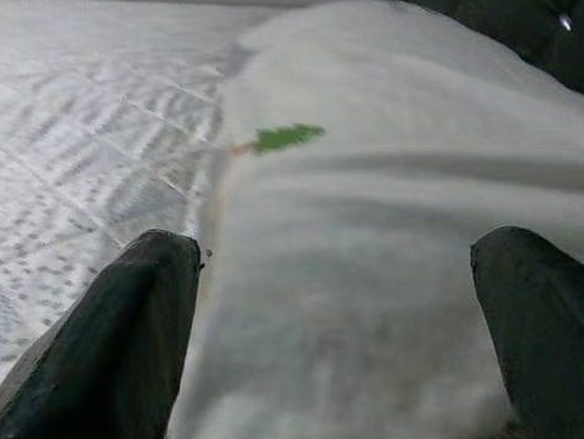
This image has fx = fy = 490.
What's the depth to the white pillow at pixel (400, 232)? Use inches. 10.3 in
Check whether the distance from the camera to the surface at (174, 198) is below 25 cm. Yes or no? No
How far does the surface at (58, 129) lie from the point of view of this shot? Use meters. 0.645 m
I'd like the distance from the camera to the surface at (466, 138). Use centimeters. 28.2 cm
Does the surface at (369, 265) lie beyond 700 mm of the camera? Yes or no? No
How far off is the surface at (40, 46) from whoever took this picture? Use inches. 37.8 in
